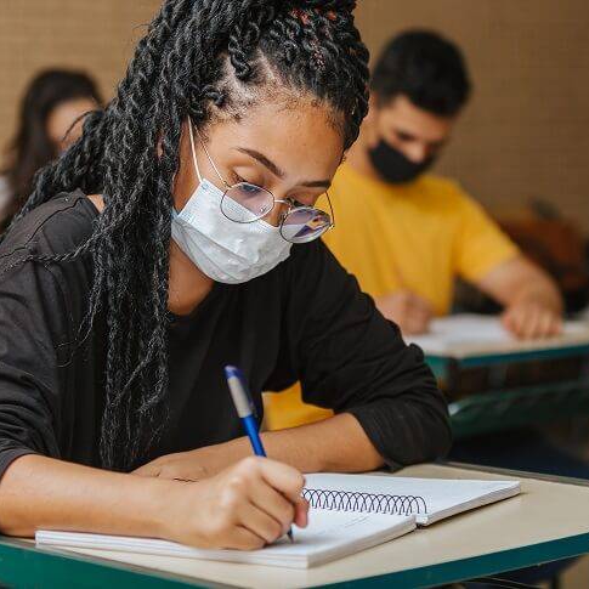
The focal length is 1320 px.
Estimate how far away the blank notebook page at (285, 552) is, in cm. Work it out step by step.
Edges: (40, 545), (414, 516)
True span ≈ 34.1 cm
Span in pixels = √((414 − 40)² + (545 − 516)²) = 375 px
Depth = focal length × true span ÷ span in pixels = 1320 × 34.1 ÷ 375 = 120.0 cm
